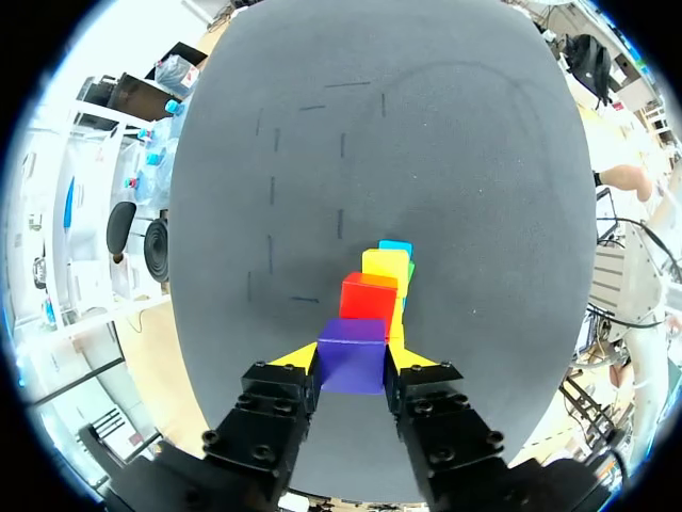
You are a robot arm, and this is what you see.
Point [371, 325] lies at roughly 112 millimeters from the camera.
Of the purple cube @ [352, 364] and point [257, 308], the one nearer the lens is the purple cube @ [352, 364].
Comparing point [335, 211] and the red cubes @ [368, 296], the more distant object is point [335, 211].
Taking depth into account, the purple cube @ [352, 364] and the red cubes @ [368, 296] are 41 millimeters apart.
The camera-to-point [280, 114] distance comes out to 236 millimeters.
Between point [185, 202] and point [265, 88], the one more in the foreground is point [265, 88].
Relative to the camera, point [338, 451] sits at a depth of 276 millimeters.
